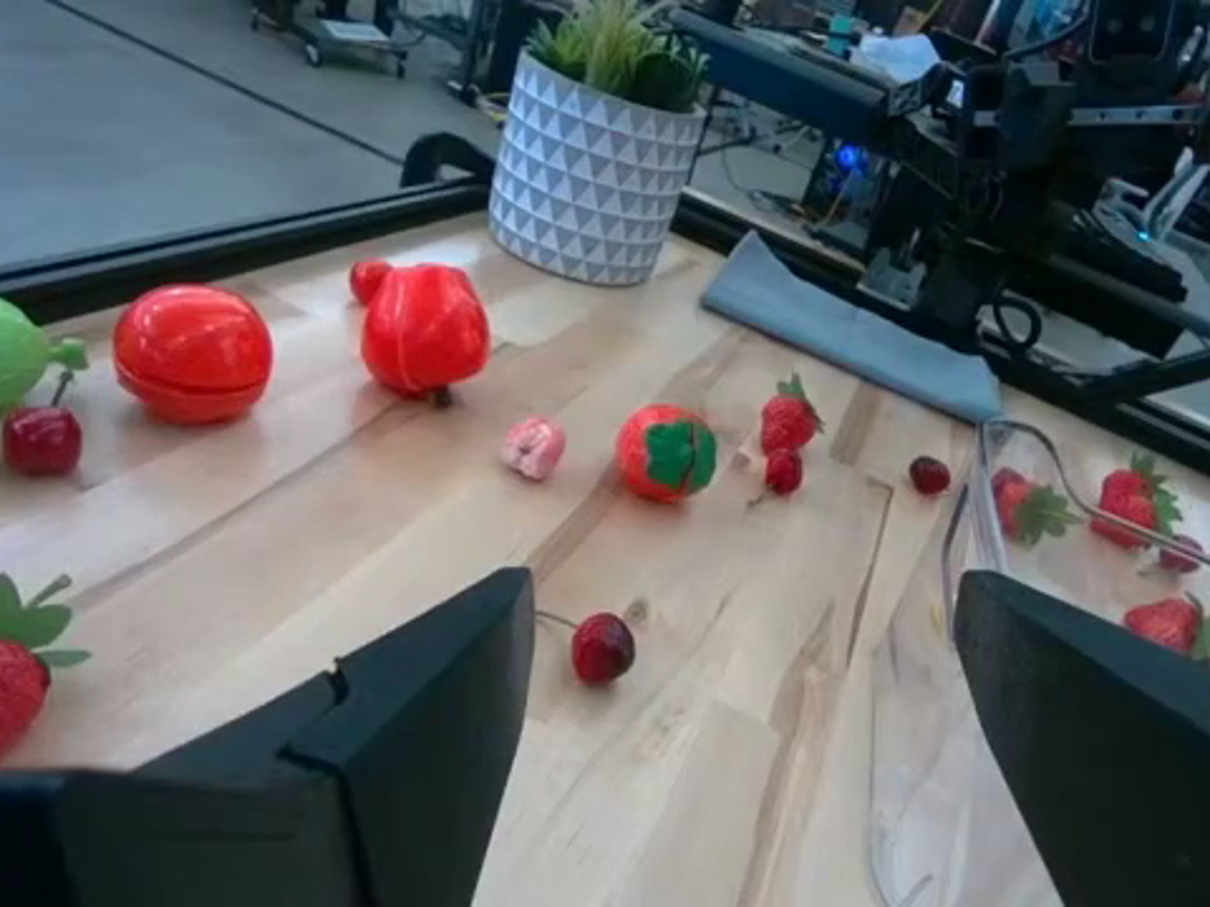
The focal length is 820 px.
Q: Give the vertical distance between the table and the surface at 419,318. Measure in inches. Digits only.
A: 1.3
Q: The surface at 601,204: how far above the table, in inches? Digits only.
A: 1.5
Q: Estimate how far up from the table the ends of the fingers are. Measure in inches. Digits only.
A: 5.5
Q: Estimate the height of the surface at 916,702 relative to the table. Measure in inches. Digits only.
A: 0.0
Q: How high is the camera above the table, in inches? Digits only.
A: 8.3
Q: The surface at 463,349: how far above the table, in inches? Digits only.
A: 0.9
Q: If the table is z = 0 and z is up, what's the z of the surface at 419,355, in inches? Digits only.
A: 0.8
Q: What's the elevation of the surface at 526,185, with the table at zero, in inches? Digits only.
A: 1.2
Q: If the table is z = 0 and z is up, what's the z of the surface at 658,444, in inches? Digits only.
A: 0.9
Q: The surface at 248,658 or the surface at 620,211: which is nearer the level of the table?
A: surface at 248,658
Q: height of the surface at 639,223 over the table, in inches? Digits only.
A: 1.2
